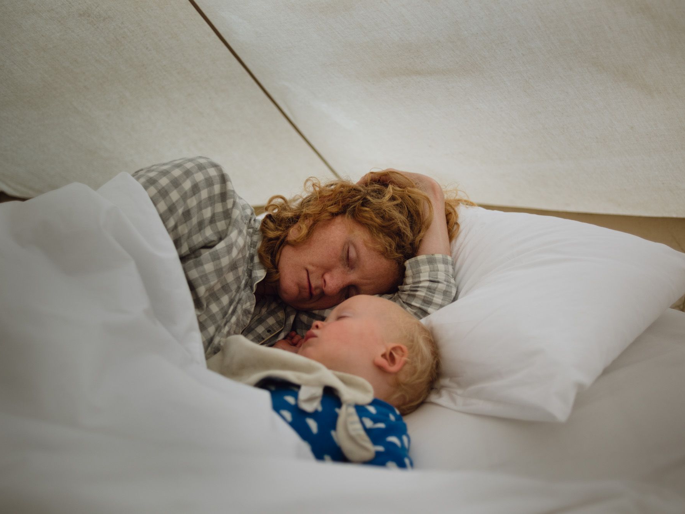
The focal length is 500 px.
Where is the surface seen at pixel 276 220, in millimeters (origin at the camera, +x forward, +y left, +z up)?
(1202, 158, 86)

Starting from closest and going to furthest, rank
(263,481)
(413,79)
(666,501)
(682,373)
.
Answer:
(263,481), (666,501), (682,373), (413,79)

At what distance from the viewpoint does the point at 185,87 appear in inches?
65.9

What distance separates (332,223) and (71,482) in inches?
29.2

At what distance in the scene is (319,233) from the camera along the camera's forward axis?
112 centimetres

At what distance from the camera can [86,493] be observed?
1.62ft

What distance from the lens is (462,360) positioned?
88cm

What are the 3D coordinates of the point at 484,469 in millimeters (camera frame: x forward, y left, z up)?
(711, -201, -301)

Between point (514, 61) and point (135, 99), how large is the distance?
3.90 feet

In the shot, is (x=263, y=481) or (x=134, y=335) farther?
(x=134, y=335)

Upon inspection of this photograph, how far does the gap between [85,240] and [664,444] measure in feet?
2.90

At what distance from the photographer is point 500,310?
0.87 metres

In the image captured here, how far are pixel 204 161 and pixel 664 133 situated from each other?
1.06m

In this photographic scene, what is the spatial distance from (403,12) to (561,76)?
0.42 meters

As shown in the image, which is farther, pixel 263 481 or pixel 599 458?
pixel 599 458

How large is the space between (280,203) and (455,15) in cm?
62

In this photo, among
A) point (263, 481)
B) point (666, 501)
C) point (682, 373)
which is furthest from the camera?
point (682, 373)

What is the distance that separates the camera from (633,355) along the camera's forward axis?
89cm

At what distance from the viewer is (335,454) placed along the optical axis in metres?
0.72

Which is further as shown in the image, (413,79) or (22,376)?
(413,79)

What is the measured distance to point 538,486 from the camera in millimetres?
611

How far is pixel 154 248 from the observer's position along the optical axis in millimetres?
840

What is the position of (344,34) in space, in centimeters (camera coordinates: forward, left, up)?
(139, -1, 62)
